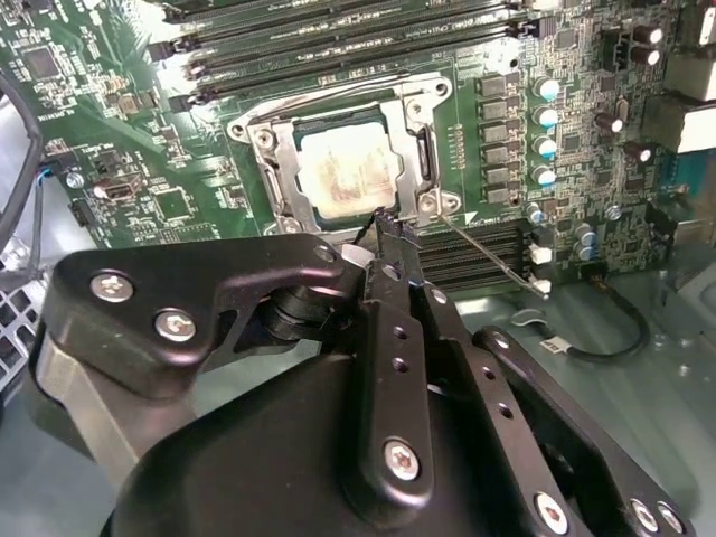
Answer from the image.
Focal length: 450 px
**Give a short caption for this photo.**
Black robotic hand reaching over a computer motherboard

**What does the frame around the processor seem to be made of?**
metal

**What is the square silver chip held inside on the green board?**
a metal socket frame

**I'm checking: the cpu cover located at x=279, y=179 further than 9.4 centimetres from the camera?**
yes

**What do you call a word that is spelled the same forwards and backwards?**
a palindrome

